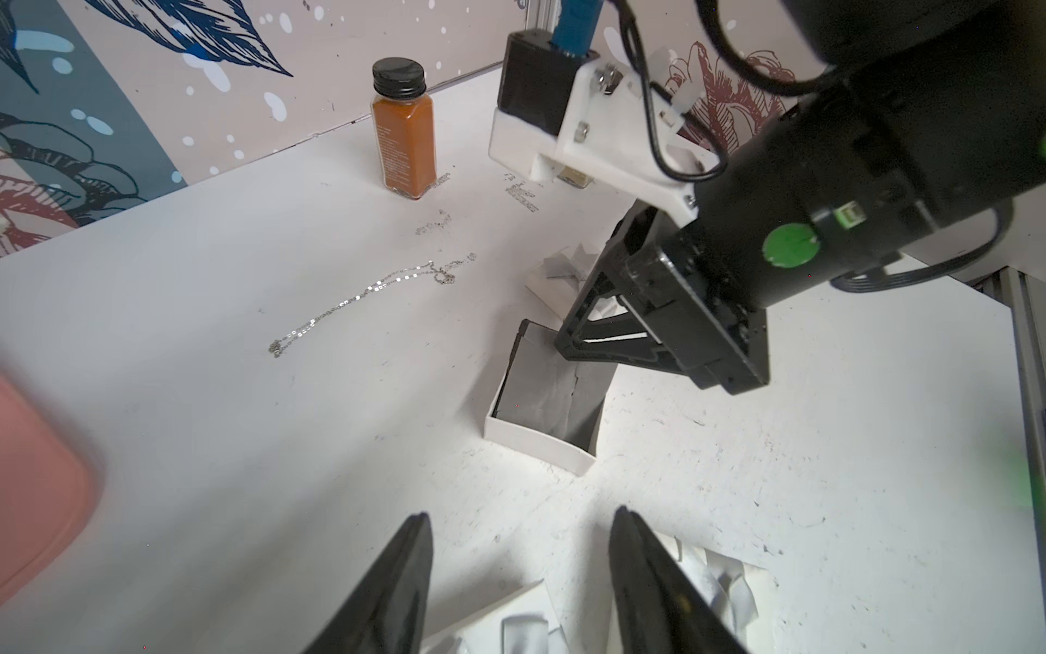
**What's the bottle at (401,107)'s width? Tell me briefly.**
5.1 centimetres wide.

**depth of the bottle at (401,107)
Tell me briefly.**
31.2 centimetres.

